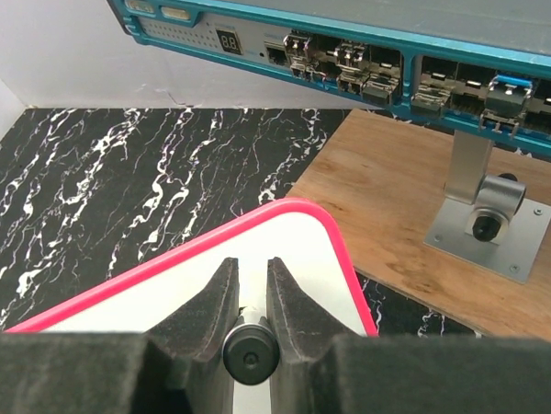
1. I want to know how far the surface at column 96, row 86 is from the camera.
It's 706 mm away.
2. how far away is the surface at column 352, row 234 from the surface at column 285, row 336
Approximately 388 mm.
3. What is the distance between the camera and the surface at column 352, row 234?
About 458 mm from the camera.
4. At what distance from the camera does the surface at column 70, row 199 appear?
It's roughly 602 mm from the lens.
